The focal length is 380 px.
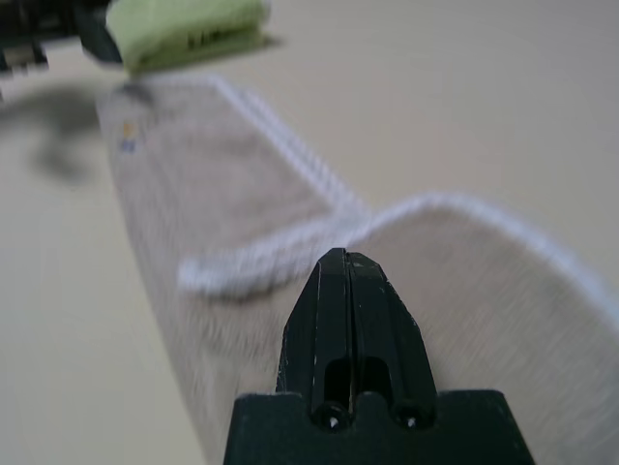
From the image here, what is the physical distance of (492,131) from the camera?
28.6cm

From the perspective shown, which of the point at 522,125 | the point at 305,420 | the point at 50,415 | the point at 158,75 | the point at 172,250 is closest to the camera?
the point at 305,420

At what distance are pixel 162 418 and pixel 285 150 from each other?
0.611ft

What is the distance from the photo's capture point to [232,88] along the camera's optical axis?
0.34m

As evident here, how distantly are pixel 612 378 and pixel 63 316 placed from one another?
0.23 metres

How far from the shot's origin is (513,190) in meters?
0.23

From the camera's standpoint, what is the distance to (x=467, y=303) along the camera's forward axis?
156 millimetres

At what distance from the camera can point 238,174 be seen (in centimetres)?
24.4

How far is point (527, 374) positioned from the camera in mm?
134

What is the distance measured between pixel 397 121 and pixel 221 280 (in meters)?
0.21

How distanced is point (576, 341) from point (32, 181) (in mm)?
325

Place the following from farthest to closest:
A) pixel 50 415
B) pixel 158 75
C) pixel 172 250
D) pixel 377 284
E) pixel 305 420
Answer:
pixel 158 75, pixel 172 250, pixel 50 415, pixel 377 284, pixel 305 420

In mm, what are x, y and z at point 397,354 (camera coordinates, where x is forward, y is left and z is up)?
(79, -20, -25)

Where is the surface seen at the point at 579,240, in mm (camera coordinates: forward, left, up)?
(199, -146, -3)

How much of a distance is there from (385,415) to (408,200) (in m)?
0.18

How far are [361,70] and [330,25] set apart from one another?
0.17 metres

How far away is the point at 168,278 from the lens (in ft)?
0.61

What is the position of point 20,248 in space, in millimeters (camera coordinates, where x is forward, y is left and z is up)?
(212, 161, -7)

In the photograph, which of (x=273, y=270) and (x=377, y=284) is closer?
(x=377, y=284)

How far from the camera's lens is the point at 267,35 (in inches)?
19.10

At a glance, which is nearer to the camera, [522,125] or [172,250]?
[172,250]

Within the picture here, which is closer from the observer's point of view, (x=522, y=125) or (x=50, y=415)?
(x=50, y=415)

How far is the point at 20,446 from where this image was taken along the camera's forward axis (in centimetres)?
13.7
